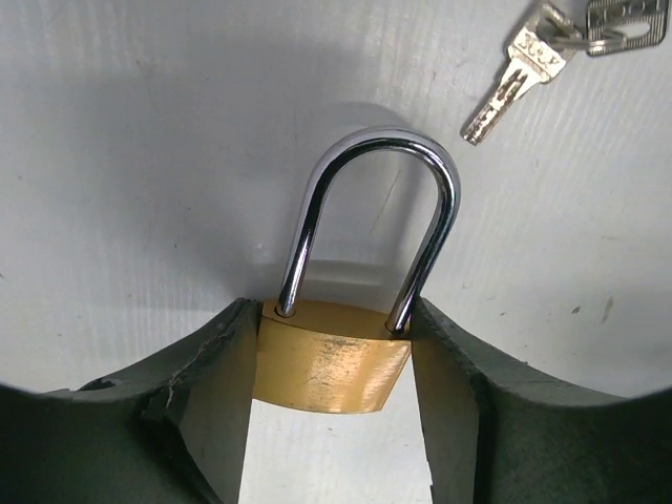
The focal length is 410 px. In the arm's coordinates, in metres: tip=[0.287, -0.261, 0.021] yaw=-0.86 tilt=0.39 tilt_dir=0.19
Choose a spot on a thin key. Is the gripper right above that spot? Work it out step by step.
Thin key: pixel (536, 63)
Going straight down, the gripper lands at: (336, 305)
Gap right in the image ≈ 0.058 m
Gap up in the image ≈ 0.079 m
Image right, in the arm's axes = (cos(yaw), sin(yaw)) = (cos(-0.86), sin(-0.86)) = (0.652, -0.758)
Image up, in the arm's axes = (-sin(yaw), cos(yaw)) = (0.758, 0.652)
Move = gap right × image right + gap up × image up = 0.058 × (0.652, -0.758) + 0.079 × (0.758, 0.652) = (0.098, 0.008) m
Goal = tip + move = (0.287, -0.261) + (0.098, 0.008) = (0.385, -0.253) m
Distance to move = √(0.098² + 0.008²) = 0.098 m
Lined up (within 0.02 m)? 0.098 ≥ 0.02, so no
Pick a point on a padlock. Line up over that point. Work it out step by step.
Padlock: pixel (330, 357)
Going straight down, the gripper lands at: (336, 305)
Gap right in the image ≈ -0.006 m
Gap up in the image ≈ -0.003 m
Image right, in the arm's axes = (cos(yaw), sin(yaw)) = (cos(-0.86), sin(-0.86)) = (0.652, -0.758)
Image up, in the arm's axes = (-sin(yaw), cos(yaw)) = (0.758, 0.652)
Move = gap right × image right + gap up × image up = -0.006 × (0.652, -0.758) + (-0.003) × (0.758, 0.652) = (-0.006, 0.003) m
Goal = tip + move = (0.287, -0.261) + (-0.006, 0.003) = (0.281, -0.258) m
Distance to move = √((-0.006)² + 0.003²) = 0.007 m
Lined up before moving (within 0.02 m)? 0.007 < 0.02, so yes
